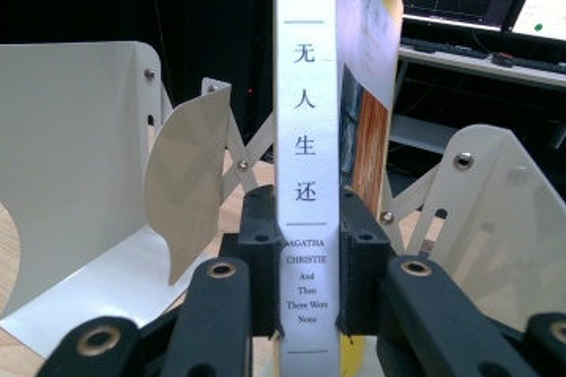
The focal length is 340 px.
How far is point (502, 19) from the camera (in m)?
1.557
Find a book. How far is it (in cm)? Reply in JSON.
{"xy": [305, 158], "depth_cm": 7.8}
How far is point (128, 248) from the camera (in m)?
0.305
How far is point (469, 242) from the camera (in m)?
0.207
